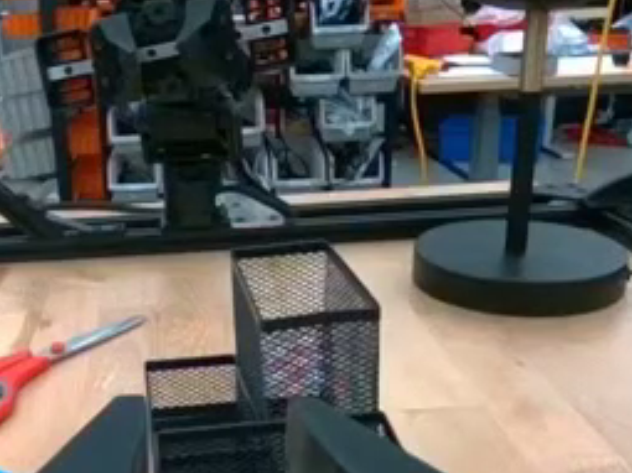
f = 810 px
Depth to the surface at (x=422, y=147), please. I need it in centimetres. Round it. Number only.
260
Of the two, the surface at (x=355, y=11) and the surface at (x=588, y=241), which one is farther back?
surface at (x=355, y=11)
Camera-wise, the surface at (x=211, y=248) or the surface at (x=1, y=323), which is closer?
surface at (x=1, y=323)
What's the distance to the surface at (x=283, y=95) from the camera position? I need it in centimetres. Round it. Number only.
234
